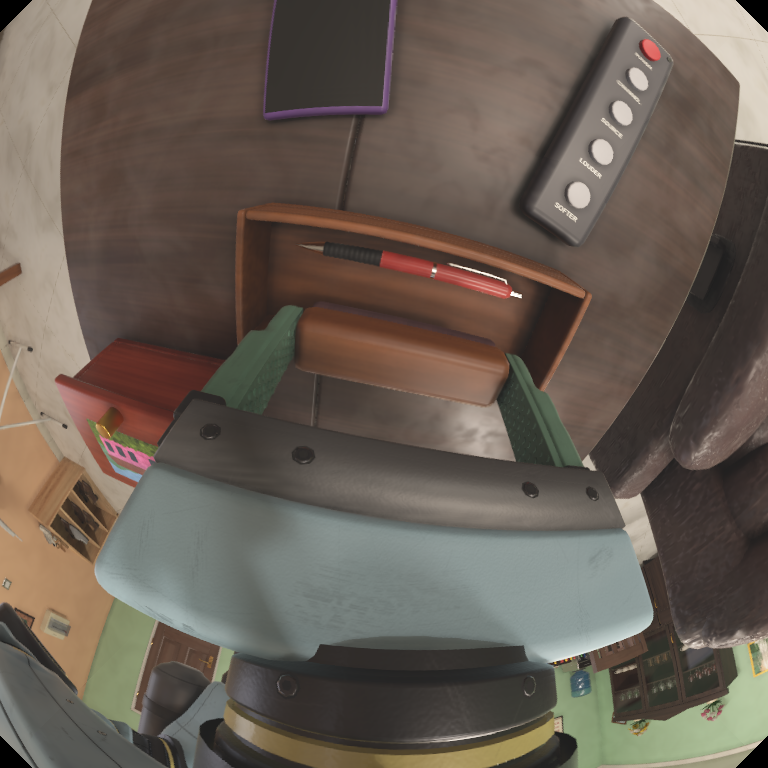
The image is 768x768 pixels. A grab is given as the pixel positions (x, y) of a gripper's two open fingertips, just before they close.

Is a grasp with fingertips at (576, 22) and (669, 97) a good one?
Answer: No

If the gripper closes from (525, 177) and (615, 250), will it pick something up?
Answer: No

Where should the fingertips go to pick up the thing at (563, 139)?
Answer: [[558, 85], [639, 155]]

